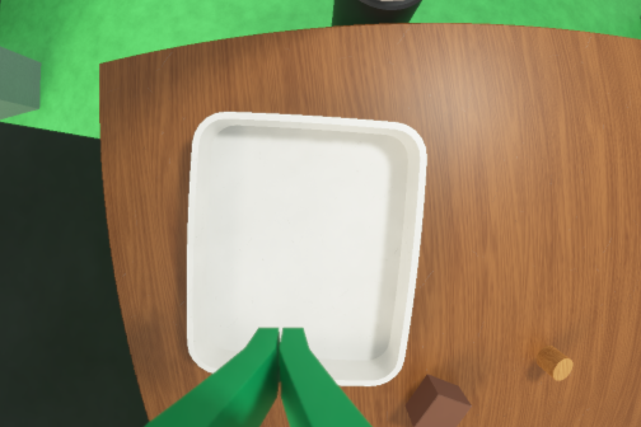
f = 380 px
Which gripper-frame move puts the fingers right at the tray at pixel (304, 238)? No need to be exact.
Right by 0 inches / up by 0 inches / forward by 8 inches.
Which is nearer the gripper, the cube or the cylinder?
Options: the cylinder | the cube
the cube
how much left or right till im lined up with point (164, 172)
Options: left by 5 inches | right by 5 inches
left by 5 inches
What is the remaining forward travel for the fingers to reach point (427, 342)?
Options: 13 inches | 3 inches | 9 inches | 5 inches
9 inches
tool tip to point (102, 137), distance please
Options: 12 inches | 6 inches | 8 inches
12 inches
Compared with the jaws, is point (427, 342) on the left or the right?
Options: left | right
right
